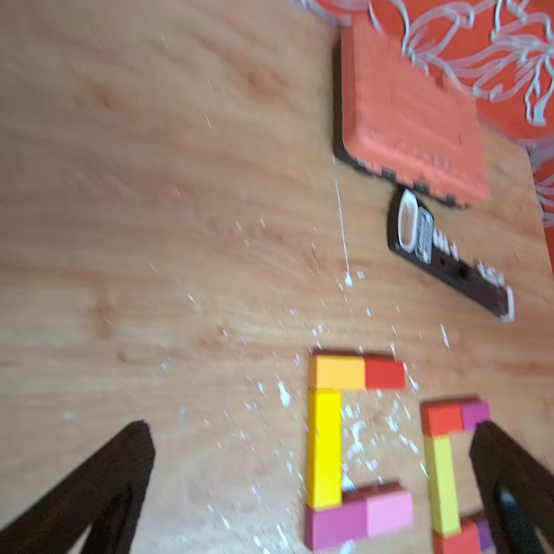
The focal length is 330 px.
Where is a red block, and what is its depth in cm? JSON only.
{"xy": [384, 372], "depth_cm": 36.2}
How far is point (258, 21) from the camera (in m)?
0.411
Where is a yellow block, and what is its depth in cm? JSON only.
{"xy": [325, 473], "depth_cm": 29.9}
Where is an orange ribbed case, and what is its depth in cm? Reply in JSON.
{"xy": [407, 126], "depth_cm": 42.6}
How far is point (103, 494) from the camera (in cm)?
7.7
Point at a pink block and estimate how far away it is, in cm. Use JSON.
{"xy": [475, 411], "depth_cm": 42.4}
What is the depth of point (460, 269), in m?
0.483
